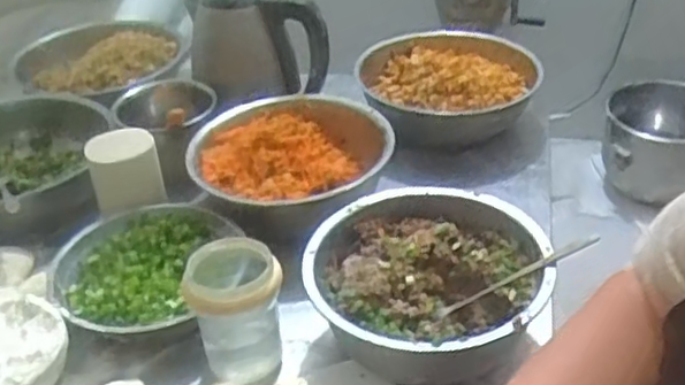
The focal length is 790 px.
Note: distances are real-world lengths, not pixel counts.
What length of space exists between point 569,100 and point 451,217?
1424 mm

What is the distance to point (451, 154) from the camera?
3.665 ft

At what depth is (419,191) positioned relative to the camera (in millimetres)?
841

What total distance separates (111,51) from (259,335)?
0.539 metres

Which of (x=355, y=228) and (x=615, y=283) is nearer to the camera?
(x=615, y=283)

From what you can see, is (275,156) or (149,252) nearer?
(149,252)

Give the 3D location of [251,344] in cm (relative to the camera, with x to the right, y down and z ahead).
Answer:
(-8.5, 14.2, 73.8)

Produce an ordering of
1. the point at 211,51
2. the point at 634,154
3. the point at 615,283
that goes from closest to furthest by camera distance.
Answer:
the point at 615,283
the point at 211,51
the point at 634,154

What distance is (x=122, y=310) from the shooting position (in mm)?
815

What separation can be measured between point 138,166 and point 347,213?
25.9cm

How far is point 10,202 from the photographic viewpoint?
899mm

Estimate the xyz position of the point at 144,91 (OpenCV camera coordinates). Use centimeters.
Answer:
(-26.3, -13.5, 105.3)

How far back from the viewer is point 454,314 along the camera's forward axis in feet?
2.499

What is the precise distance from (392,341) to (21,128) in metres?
0.658

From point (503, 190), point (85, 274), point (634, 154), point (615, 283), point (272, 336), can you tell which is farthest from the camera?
point (634, 154)

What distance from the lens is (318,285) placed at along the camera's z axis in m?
0.767

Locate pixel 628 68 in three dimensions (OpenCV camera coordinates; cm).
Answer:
(75.3, -32.8, 204.8)

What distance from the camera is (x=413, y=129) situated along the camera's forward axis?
102.4cm

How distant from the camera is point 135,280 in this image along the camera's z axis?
0.847 meters

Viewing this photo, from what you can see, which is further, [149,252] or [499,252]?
[149,252]

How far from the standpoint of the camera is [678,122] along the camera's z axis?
6.819 feet

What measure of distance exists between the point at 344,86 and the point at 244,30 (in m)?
0.202

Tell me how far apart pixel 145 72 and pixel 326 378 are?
57.2cm
